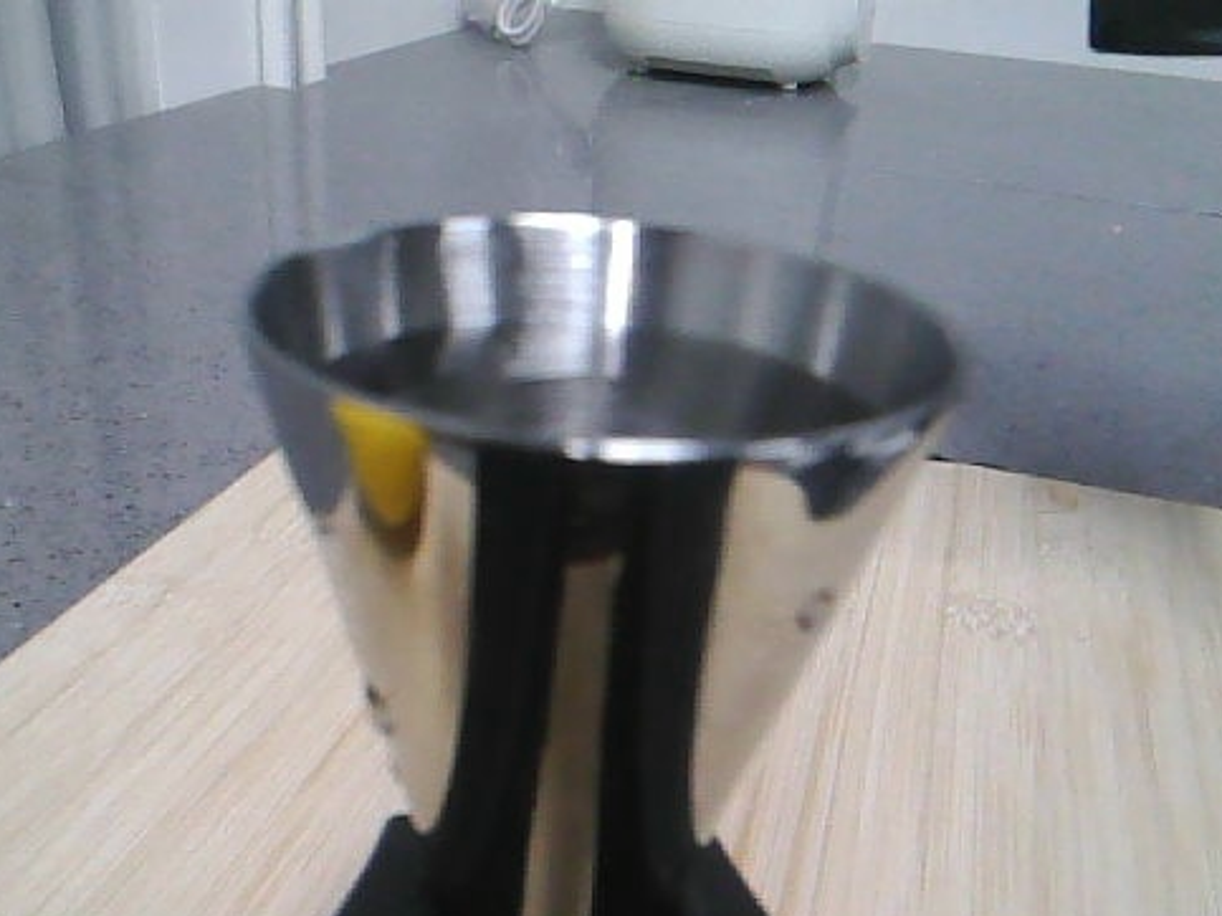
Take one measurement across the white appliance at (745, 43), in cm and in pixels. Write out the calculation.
True span ≈ 18.3 cm
Endpoints: (616, 43), (856, 43)
Span in pixels = 856 - 616 = 240 px
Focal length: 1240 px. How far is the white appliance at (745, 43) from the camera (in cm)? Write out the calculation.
Distance = focal length · true span / span in pixels = 1240 · 18.3 / 240 = 94.5 cm
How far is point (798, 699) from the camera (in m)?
0.253
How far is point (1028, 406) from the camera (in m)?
0.449
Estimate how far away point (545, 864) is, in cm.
8.4
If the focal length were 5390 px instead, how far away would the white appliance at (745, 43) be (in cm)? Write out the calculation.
Distance = focal length · true span / span in pixels = 5390 · 18.3 / 240 = 411.0 cm
